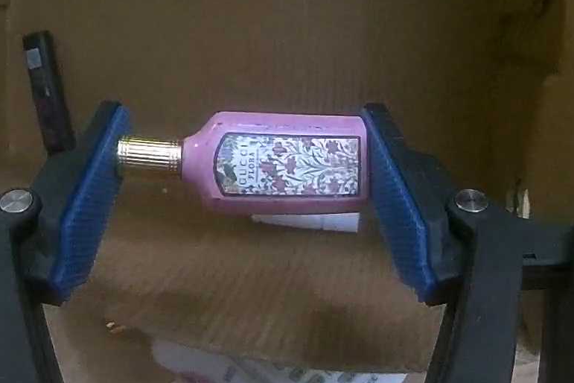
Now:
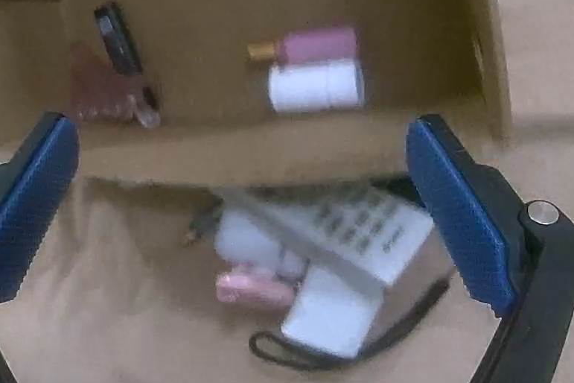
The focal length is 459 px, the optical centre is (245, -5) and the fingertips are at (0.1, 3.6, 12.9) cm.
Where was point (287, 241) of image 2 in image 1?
[236, 366]
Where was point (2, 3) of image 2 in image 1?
out of view
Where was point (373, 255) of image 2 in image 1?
out of view
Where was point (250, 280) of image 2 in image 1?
out of view
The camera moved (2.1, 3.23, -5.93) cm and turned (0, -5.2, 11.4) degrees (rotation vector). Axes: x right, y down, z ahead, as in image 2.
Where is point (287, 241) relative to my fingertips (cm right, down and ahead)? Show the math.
In image 1: (236, 366)
Lens distortion: too large to triangulate
Estimated depth ≈ 20.7 cm
Right of the camera ≈ 2.1 cm
Down from the camera ≈ 12.3 cm
Offset = (right, down, depth) - fingertips = (2.1, 12.3, 20.7) - (0.1, 3.6, 12.9) = (2.0, 8.7, 7.8) cm
Between the fingers? no
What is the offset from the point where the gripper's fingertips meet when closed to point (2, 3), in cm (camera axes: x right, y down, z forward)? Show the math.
In image 1: out of view, so can't triangulate
Estimated depth ≈ 28.2 cm
Right of the camera ≈ -16.6 cm
Down from the camera ≈ 0.5 cm
Offset = (right, down, depth) - fingertips = (-16.6, 0.5, 28.2) - (0.1, 3.6, 12.9) = (-16.7, -3.1, 15.3) cm
Between the fingers? no
